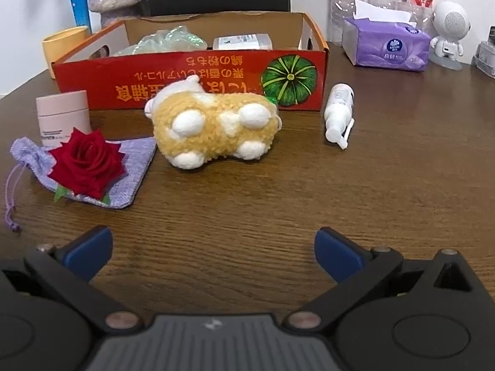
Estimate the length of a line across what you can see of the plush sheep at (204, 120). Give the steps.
True size ~ 10.1 cm
Opposite edges: (154, 128), (277, 109)
Apparent size = sqrt((277 - 154)**2 + (128 - 109)**2) = 124 px
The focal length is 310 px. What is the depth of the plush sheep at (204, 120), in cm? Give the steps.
Distance = focal length * true size / apparent size = 310 * 10.1 / 124 = 25.2 cm
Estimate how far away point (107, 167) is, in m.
0.229
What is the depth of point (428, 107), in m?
0.334
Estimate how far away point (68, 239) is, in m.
0.207
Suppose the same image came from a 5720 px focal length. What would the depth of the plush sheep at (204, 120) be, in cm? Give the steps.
Distance = focal length * true size / apparent size = 5720 * 10.1 / 124 = 465.9 cm
